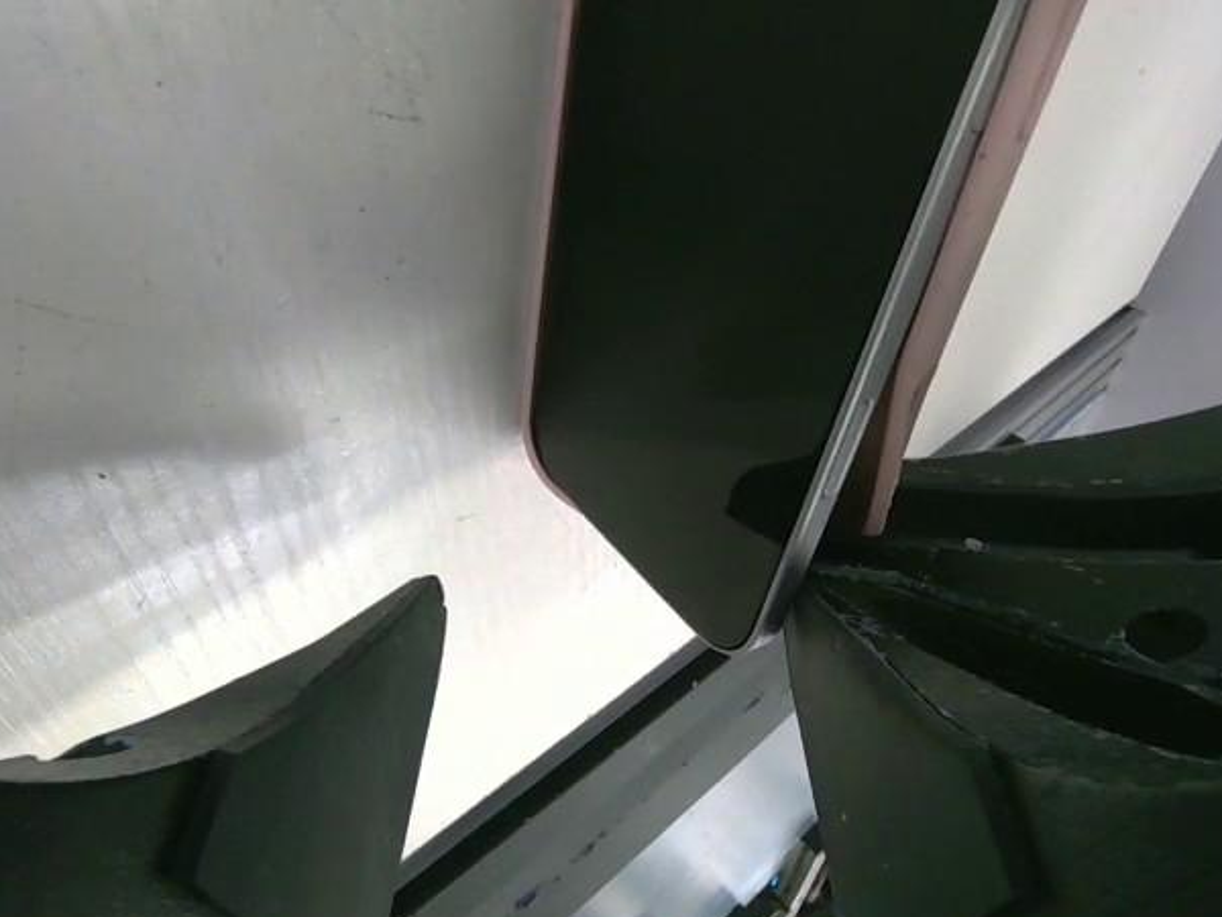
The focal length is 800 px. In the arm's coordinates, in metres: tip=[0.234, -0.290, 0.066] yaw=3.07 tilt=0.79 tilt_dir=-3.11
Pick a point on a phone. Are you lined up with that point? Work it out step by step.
Phone: at (764, 157)
Going straight down, the gripper lands at: (450, 462)
Error right in the image ≈ 0.026 m
Error up in the image ≈ 0.075 m
Image right, in the arm's axes = (cos(yaw), sin(yaw)) = (cos(3.07), sin(3.07)) = (-0.997, 0.072)
Image up, in the arm's axes = (-sin(yaw), cos(yaw)) = (-0.072, -0.997)
Move = error right × image right + error up × image up = 0.026 × (-0.997, 0.072) + 0.075 × (-0.072, -0.997) = (-0.031, -0.073) m
New position = tip + move = (0.234, -0.290) + (-0.031, -0.073) = (0.203, -0.363) m
Distance to move = √((-0.031)² + (-0.073)²) = 0.079 m
Lined up (within 0.02 m)? 0.079 ≥ 0.02, so no
